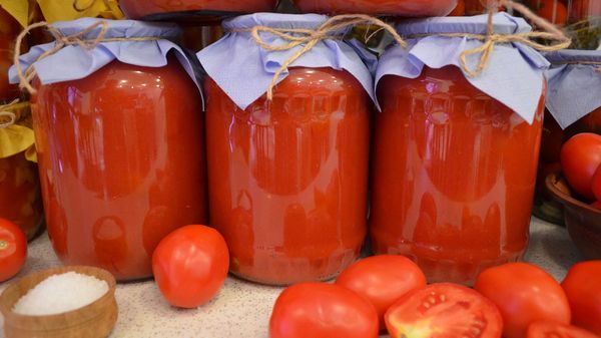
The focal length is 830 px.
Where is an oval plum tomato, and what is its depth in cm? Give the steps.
Position in the image: (383, 280)
Endpoints: (336, 283), (425, 277)
Span in pixels = √((425 - 336)² + (283 - 277)²) = 89 px
True span ≈ 5.1 cm
Distance from the camera = focal length × true span / span in pixels = 830 × 5.1 / 89 = 47.6 cm
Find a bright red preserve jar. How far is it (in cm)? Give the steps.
Position in the image: (117, 142)
Endpoints: (113, 20), (121, 279)
Span in pixels = √((121 - 113)² + (279 - 20)²) = 259 px
True span ≈ 16.5 cm
Distance from the camera = focal length × true span / span in pixels = 830 × 16.5 / 259 = 52.9 cm
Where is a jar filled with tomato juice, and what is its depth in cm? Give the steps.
Position in the image: (287, 152)
Endpoints: (275, 14), (297, 281)
Span in pixels = √((297 - 275)² + (281 - 14)²) = 268 px
True span ≈ 16.9 cm
Distance from the camera = focal length × true span / span in pixels = 830 × 16.9 / 268 = 52.3 cm
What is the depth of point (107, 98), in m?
0.507
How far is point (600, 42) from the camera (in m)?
0.614
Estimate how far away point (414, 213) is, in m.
0.536
